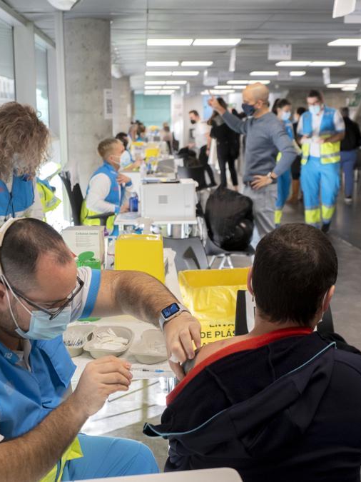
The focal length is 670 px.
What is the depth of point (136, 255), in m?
2.926
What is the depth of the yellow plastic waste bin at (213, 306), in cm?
263.5
